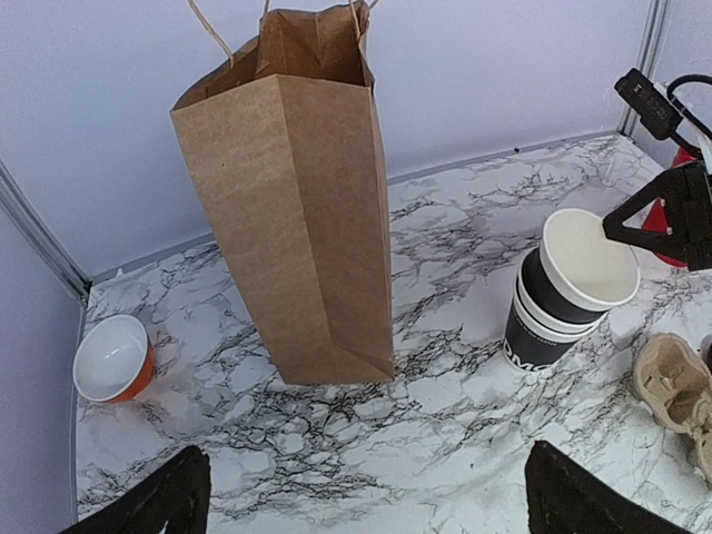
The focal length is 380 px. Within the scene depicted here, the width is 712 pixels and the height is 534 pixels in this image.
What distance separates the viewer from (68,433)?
0.389 m

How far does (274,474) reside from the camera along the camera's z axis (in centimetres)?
33.0

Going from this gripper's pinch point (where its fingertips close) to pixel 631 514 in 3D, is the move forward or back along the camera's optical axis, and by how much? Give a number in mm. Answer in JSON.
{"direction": "back", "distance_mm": 42}

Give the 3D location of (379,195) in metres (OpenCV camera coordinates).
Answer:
(0.009, -0.042, 0.196)

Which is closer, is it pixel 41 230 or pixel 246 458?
pixel 246 458

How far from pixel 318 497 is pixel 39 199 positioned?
1.871 ft

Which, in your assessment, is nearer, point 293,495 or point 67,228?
point 293,495

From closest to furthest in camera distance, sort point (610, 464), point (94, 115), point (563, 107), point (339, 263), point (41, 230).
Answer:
1. point (339, 263)
2. point (610, 464)
3. point (94, 115)
4. point (41, 230)
5. point (563, 107)

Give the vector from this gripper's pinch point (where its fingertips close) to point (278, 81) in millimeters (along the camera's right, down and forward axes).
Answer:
(-45, -154, 83)

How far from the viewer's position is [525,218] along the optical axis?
0.521m

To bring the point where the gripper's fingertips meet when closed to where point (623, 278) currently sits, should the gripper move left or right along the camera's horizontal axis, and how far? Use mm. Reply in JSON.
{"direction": "right", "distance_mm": 210}

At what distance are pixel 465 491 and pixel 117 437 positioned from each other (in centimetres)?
39.5

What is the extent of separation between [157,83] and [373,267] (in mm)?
389

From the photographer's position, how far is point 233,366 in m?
0.412

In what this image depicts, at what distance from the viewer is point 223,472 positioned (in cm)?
33.3

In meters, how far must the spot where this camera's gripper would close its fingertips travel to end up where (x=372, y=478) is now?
0.269

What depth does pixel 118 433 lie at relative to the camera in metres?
0.360

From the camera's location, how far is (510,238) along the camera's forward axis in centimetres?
49.8

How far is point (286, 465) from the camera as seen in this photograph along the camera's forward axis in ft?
1.102

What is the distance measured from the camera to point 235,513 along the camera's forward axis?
30.4 cm

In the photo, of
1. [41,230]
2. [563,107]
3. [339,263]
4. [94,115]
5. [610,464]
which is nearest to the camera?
[339,263]

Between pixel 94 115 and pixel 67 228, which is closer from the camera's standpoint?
pixel 94 115

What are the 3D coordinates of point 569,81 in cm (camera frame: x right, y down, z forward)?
(39.6, -36.9, 58.2)

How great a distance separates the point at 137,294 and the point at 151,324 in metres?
0.073

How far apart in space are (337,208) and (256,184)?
51 mm

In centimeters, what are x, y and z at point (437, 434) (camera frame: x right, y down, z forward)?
(7.4, 15.8, 34.4)

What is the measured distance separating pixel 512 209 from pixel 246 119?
458mm
